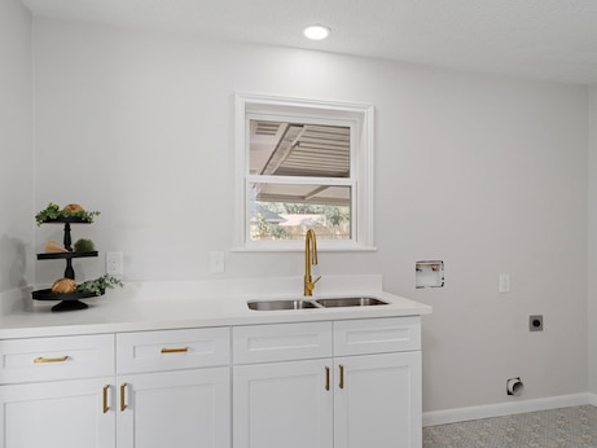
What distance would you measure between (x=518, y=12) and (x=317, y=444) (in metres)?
2.41

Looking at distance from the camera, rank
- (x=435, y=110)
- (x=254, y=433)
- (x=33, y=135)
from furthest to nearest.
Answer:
(x=435, y=110) → (x=33, y=135) → (x=254, y=433)

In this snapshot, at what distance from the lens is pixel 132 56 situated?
2.59 m

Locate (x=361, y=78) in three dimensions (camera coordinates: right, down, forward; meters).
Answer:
(0.42, -0.94, 2.87)

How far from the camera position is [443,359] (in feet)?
9.57

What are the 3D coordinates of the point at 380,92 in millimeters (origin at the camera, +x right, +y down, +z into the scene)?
(542, -862, 2893)

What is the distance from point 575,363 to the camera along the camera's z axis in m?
3.15

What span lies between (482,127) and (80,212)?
2.58 metres

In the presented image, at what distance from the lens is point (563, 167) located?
10.4 feet

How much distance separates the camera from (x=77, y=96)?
2515 millimetres

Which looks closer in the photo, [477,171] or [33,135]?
[33,135]

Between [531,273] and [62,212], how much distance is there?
3.00 m

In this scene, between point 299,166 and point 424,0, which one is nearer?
point 424,0

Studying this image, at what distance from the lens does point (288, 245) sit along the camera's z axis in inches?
110

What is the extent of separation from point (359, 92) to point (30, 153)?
75.0 inches

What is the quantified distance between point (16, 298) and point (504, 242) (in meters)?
2.97

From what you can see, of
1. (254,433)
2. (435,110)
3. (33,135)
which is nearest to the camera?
(254,433)

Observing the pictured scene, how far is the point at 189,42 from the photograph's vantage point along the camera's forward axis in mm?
2652

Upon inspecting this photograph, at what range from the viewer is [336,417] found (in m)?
2.10

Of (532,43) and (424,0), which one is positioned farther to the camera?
(532,43)

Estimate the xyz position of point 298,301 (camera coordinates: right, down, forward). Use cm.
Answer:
(1, 45, 256)

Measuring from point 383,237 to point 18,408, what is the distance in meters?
2.08

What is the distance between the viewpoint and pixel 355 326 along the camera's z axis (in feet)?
7.03
